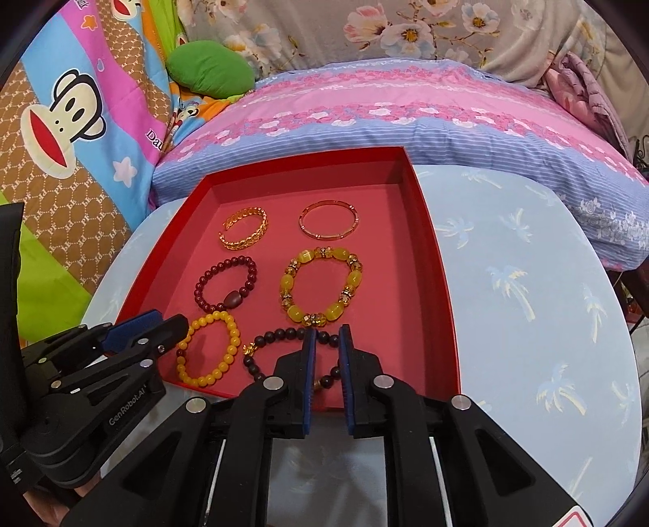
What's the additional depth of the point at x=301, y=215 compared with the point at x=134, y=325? Approx. 11.5 cm.
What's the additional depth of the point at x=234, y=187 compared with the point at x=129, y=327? Approx. 15.4 cm.
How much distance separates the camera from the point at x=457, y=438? Approx. 5.1 cm.
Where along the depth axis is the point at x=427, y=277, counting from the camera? Approx. 16.3 cm.
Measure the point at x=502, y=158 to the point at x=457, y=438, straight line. Approx. 37.5 cm.
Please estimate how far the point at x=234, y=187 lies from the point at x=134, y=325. Approx. 21.0 cm.
